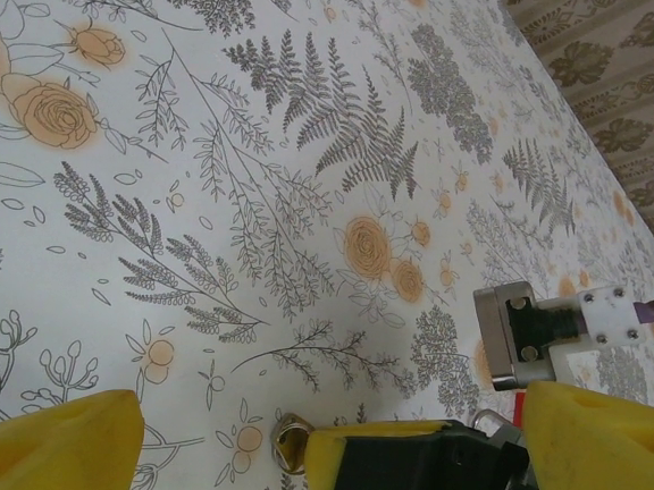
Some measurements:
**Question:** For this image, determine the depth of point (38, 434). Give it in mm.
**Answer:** 72 millimetres.

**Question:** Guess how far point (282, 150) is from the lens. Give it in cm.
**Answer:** 24.5 centimetres.

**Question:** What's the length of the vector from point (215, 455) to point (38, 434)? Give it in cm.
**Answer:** 13.1 centimetres.

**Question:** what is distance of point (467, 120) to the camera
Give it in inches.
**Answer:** 15.3 inches.

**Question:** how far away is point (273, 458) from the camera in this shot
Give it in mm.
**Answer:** 206 millimetres.

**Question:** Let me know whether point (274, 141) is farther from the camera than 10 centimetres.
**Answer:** Yes.

